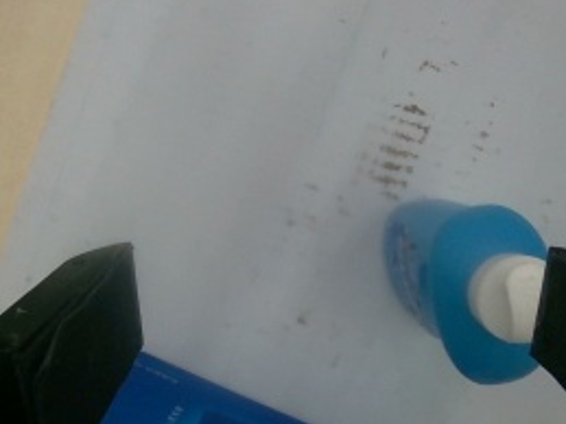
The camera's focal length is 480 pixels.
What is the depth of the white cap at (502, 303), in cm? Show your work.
Real span ≈ 2.9 cm
Edges: (497, 335), (511, 255)
Span in pixels = sqrt((511 - 497)^2 + (335 - 255)^2) = 81 px
Depth = focal length * real span / span in pixels = 480 * 2.9 / 81 = 17.2 cm
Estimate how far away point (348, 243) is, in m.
0.363
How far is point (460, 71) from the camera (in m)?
0.349
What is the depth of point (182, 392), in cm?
33.9
